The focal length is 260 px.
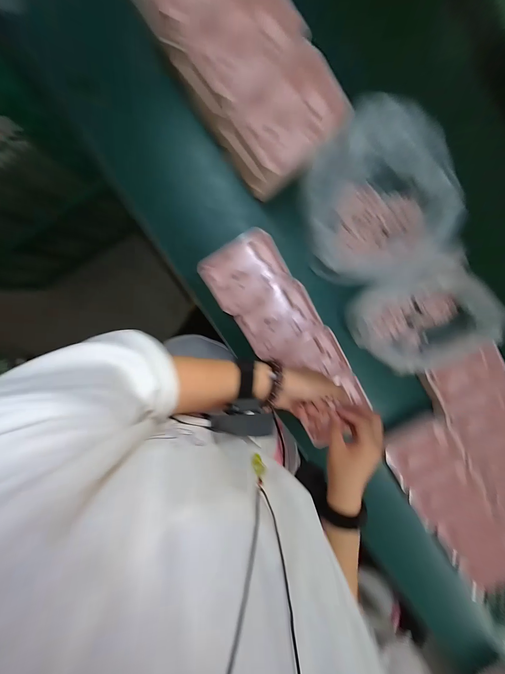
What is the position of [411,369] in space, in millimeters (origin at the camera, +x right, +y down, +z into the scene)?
(273, 55, 452)

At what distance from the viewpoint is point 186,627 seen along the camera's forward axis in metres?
0.122

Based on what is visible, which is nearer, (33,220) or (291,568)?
(291,568)

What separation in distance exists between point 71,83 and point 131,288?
0.875 m

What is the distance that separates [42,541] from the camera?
10.2 centimetres

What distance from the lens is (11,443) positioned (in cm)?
12.5

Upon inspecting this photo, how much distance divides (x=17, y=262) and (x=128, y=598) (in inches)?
45.16

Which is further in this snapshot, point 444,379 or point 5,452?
point 444,379

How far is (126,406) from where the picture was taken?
0.213 m

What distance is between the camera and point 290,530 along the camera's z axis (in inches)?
9.30

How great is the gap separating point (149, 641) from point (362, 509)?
0.306 metres

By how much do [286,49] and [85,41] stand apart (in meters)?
0.317

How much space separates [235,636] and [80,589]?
8.8 cm

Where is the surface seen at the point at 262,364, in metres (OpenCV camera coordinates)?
(0.013, 0.034, 0.328)

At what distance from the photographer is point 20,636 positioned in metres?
0.084

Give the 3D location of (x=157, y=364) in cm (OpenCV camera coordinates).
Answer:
(-9.8, 2.8, 27.2)

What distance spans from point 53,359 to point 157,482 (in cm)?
12.5

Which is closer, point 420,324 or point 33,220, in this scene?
point 420,324

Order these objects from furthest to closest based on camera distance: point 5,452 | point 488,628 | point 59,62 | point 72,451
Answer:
point 488,628
point 59,62
point 72,451
point 5,452

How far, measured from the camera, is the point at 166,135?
51.7 centimetres

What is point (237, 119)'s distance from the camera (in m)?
0.339

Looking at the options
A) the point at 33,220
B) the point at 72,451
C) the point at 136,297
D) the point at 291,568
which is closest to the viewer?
the point at 72,451

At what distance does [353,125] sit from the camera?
371 millimetres
